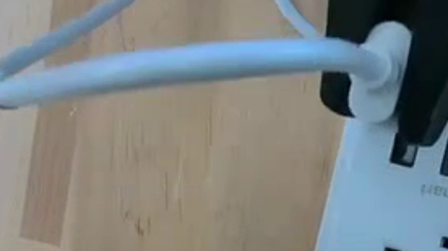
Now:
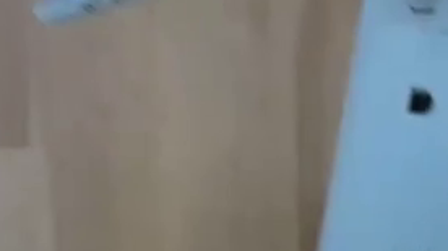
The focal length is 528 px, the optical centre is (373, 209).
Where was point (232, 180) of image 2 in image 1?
out of view
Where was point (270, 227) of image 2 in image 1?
out of view
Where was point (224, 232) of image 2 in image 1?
out of view
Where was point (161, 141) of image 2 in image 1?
out of view
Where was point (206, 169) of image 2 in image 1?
out of view
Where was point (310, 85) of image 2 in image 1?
out of view
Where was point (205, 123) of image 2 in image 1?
out of view
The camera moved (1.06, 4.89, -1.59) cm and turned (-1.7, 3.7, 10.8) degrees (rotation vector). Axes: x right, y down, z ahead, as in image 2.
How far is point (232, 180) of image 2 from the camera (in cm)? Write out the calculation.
Match in image 1: out of view, so can't triangulate
Estimated depth ≈ 16.7 cm
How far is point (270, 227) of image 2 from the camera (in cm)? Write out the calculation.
Match in image 1: out of view, so can't triangulate
Estimated depth ≈ 16.7 cm
